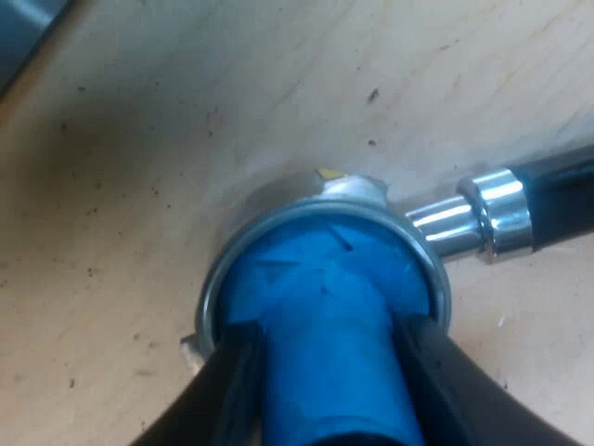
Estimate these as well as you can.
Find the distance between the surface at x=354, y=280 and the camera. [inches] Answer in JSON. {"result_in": 4.3}
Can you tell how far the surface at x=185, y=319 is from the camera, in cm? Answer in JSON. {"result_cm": 16.2}
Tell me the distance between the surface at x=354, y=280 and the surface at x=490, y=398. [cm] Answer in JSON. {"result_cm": 3.5}
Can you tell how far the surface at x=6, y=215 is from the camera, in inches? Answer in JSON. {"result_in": 6.0}
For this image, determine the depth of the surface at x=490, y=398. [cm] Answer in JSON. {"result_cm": 8.3}
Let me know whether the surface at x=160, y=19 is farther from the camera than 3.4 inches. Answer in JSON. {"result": true}
